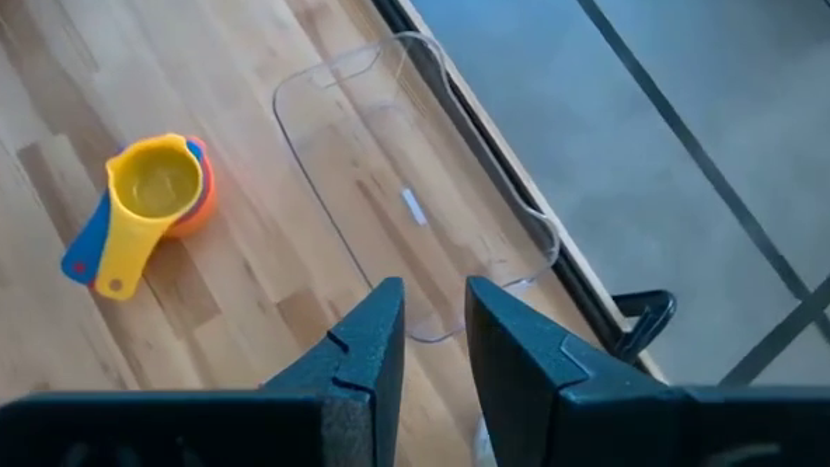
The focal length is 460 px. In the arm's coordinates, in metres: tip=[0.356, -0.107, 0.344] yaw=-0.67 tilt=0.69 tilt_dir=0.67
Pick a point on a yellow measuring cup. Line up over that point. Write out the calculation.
Yellow measuring cup: pixel (156, 183)
Going straight down, the gripper lands at: (340, 346)
Gap right in the image ≈ -0.174 m
Gap up in the image ≈ 0.138 m
Image right, in the arm's axes = (cos(yaw), sin(yaw)) = (cos(-0.67), sin(-0.67)) = (0.784, -0.621)
Image up, in the arm's axes = (-sin(yaw), cos(yaw)) = (0.621, 0.784)
Move = gap right × image right + gap up × image up = -0.174 × (0.784, -0.621) + 0.138 × (0.621, 0.784) = (-0.051, 0.216) m
Goal = tip + move = (0.356, -0.107) + (-0.051, 0.216) = (0.305, 0.109) m
Length of the move = √((-0.051)² + 0.216²) = 0.222 m
Already lined up (within 0.02 m)? 0.222 ≥ 0.02, so no
